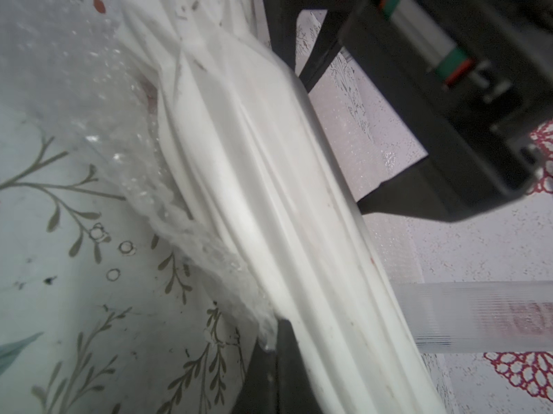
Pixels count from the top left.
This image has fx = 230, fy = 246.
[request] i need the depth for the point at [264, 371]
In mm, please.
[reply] The camera is 68mm from the point at [264, 371].
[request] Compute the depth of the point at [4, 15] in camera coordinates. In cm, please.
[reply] The camera is 9.4cm from the point at [4, 15].
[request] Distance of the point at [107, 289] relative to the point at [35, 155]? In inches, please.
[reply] 2.2in
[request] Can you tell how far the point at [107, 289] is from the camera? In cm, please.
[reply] About 9.8cm.
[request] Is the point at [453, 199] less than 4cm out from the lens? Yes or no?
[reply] No
